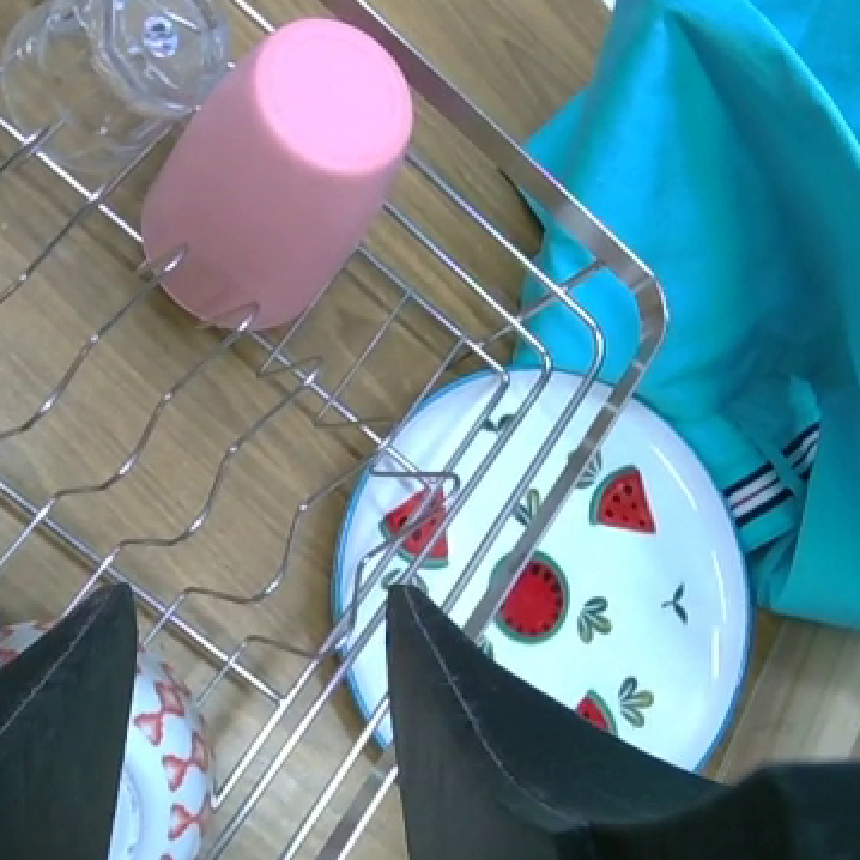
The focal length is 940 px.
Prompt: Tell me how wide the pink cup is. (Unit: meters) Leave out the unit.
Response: 0.067

